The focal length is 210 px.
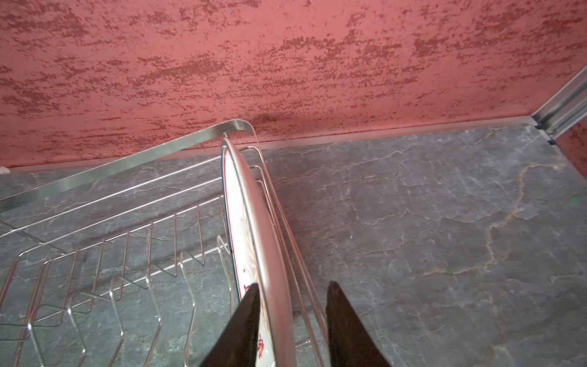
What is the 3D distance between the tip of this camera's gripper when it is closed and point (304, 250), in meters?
0.159

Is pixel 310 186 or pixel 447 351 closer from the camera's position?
pixel 447 351

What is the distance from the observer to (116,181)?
1.097 ft

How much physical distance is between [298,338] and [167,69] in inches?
12.57

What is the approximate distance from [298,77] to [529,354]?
348 mm

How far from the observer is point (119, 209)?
0.308 meters

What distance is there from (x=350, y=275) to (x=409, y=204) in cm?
11.5

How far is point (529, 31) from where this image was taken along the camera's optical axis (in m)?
0.237

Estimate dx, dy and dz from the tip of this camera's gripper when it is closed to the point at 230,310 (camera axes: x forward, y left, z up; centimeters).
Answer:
(13.2, 6.5, -8.5)

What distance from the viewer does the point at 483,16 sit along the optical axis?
22.1 centimetres

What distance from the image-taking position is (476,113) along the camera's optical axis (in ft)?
1.105

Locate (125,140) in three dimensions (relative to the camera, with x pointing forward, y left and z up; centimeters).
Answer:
(35.3, 28.1, 6.1)

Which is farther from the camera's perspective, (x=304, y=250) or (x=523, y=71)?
(x=523, y=71)

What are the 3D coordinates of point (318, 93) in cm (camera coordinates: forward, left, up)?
(28.8, -3.9, 11.0)

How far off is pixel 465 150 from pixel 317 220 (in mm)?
236

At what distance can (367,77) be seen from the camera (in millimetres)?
271

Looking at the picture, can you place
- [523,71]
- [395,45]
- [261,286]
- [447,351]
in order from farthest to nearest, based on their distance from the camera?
1. [523,71]
2. [395,45]
3. [447,351]
4. [261,286]

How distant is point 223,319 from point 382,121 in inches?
13.53

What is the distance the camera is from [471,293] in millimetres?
212

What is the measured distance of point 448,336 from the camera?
0.644 feet

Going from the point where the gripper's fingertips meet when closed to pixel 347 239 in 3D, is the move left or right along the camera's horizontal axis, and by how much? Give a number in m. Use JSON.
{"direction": "right", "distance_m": 0.071}

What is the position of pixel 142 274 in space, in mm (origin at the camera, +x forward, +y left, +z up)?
(256, 183, -112)

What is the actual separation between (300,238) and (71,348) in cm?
27.2

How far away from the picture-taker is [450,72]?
0.272 m

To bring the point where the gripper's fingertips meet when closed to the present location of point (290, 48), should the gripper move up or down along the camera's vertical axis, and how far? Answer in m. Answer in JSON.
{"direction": "up", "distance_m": 0.190}

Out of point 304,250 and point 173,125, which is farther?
point 173,125

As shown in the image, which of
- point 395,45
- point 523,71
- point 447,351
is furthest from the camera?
point 523,71
